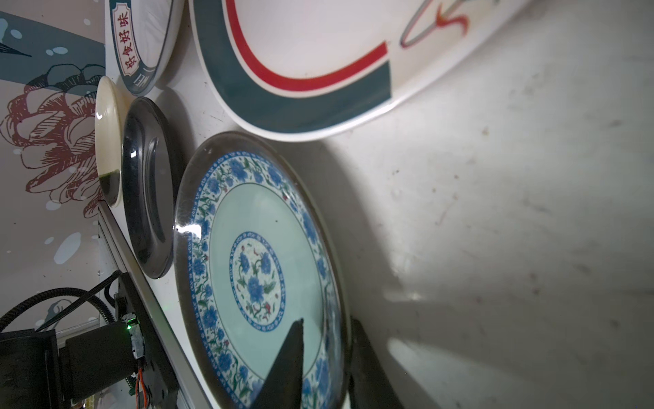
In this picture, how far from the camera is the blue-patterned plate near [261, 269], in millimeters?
The blue-patterned plate near [261, 269] sits about 126 millimeters away.
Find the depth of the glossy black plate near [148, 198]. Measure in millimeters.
Close to 235 millimeters.
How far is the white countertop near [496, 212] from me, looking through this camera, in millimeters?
Somewhere near 61 millimeters.
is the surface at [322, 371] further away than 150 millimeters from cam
no
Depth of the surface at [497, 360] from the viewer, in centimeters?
Somewhere near 6.5 centimeters.
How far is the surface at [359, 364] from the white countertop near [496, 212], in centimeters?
roughly 5.6 centimeters
